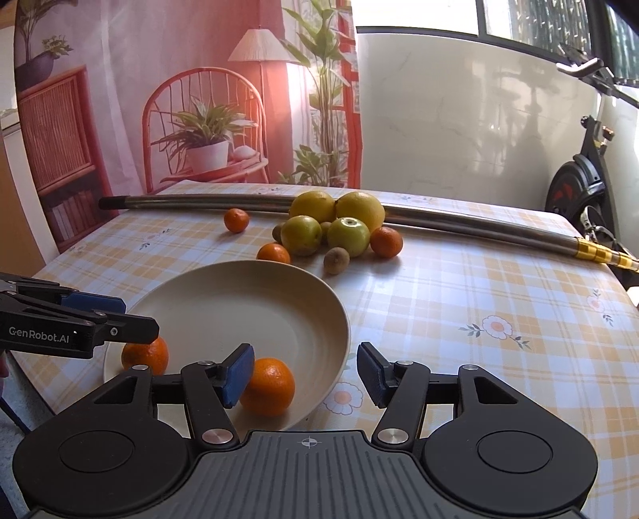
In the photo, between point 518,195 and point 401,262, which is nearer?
point 401,262

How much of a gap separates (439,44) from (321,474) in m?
1.546

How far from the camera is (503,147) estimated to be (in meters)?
1.102

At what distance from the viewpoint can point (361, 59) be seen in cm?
110.2

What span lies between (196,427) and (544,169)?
1675mm

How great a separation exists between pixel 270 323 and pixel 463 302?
0.604ft

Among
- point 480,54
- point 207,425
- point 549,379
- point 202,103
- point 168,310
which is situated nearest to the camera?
point 207,425

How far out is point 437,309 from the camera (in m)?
0.257

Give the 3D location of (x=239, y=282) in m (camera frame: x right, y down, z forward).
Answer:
(-0.066, 0.004, 0.292)

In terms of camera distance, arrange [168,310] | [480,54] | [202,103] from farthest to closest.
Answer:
[480,54]
[202,103]
[168,310]

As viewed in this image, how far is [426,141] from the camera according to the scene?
1.233m

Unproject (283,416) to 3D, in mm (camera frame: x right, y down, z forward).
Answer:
(-14, 87, 174)

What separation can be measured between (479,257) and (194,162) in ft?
2.636

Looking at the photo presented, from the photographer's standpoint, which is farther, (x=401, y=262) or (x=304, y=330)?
(x=401, y=262)

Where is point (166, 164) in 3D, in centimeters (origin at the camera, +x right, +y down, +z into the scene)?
(-40.6, -33.4, 75.7)

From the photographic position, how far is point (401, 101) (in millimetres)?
1163

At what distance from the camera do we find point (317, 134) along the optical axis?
41.80 inches

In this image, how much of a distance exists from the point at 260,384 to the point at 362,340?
0.337ft

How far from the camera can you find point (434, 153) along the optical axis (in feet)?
4.101

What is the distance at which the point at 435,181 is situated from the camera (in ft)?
4.346

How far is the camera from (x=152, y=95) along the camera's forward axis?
625 mm

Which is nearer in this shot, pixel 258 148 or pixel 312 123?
pixel 258 148

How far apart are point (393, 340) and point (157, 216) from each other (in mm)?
482
